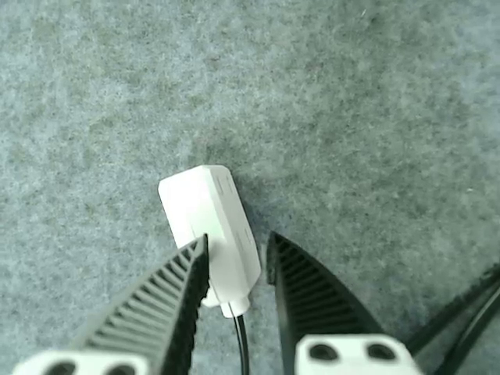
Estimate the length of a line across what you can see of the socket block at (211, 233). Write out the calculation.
True span ≈ 5.9 cm
Edge pixels: (189, 170), (241, 314)
Span in the image = sqrt((241 - 189)^2 + (314 - 170)^2) = 153 px
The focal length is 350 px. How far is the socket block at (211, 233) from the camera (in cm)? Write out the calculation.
Distance = focal length * true span / span in the image = 350 * 5.9 / 153 = 13.5 cm
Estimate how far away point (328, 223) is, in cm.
14.7
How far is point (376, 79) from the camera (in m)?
0.147
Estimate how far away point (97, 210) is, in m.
0.154
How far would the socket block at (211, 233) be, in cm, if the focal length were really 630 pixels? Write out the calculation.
Distance = focal length * true span / span in the image = 630 * 5.9 / 153 = 24.3 cm
